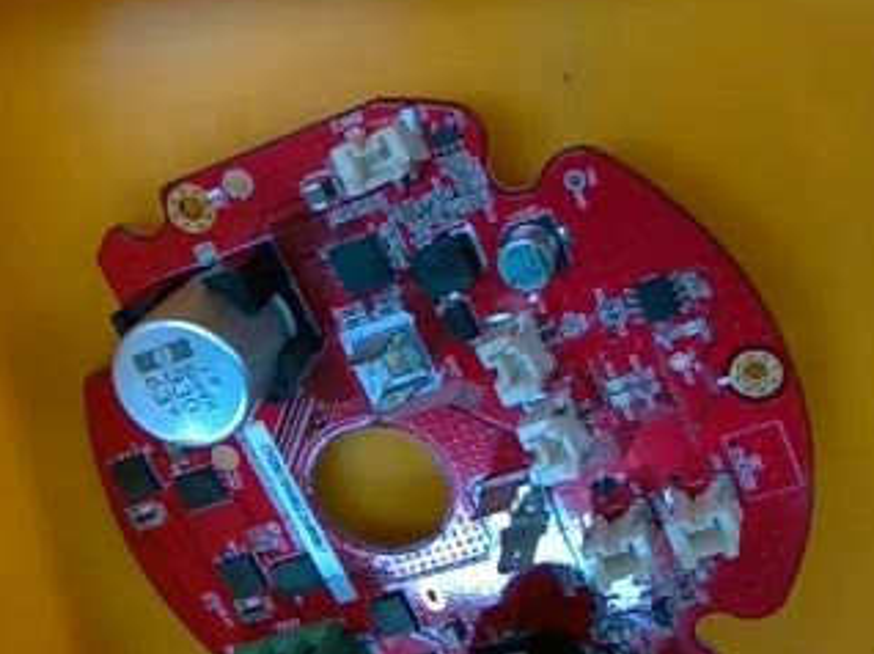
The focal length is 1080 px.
> Is the breadth of the circuit board smaller than 5 cm?
no
